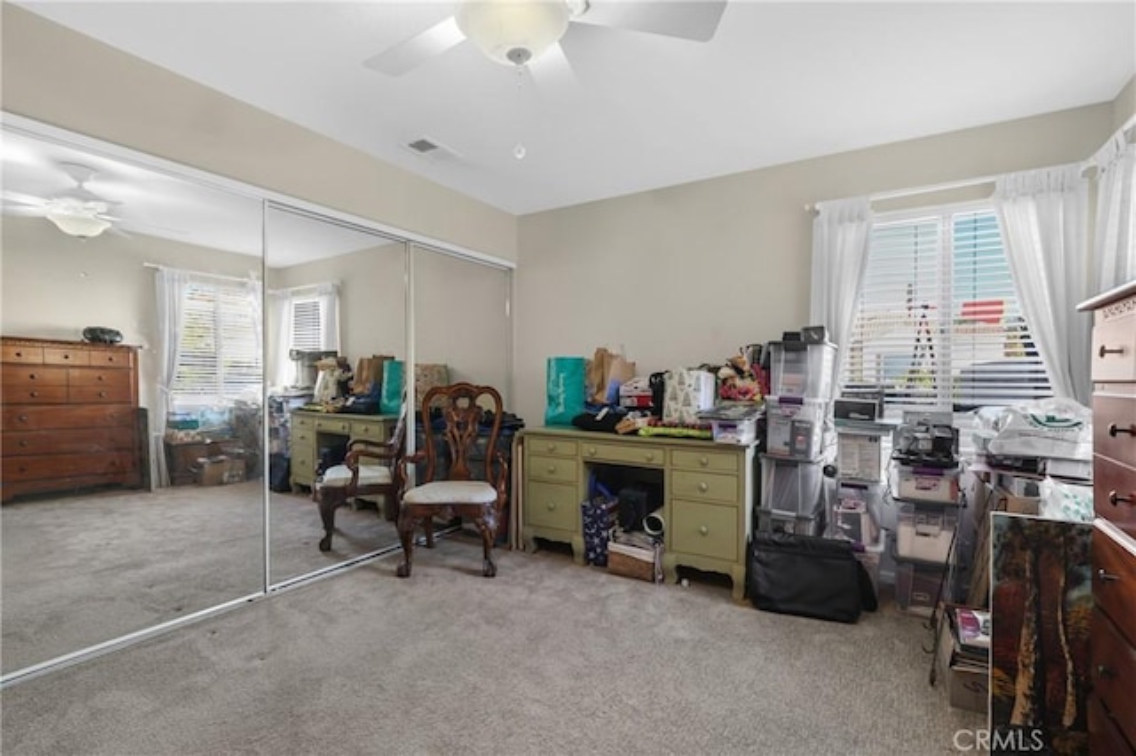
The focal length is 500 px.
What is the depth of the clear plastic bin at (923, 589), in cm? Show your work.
Edge pixels: (920, 562), (920, 616)
Real size ≈ 27.2 cm
Size in the image = 616 − 562 = 54 px
Distance from the camera = focal length × real size / size in the image = 500 × 27.2 / 54 = 251.9 cm
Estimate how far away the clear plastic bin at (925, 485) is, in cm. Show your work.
Edge pixels: (890, 480), (960, 487)
Real size ≈ 35.0 cm
Size in the image = √((960 − 890)² + (487 − 480)²) = 70 px
Distance from the camera = focal length × real size / size in the image = 500 × 35.0 / 70 = 250.0 cm
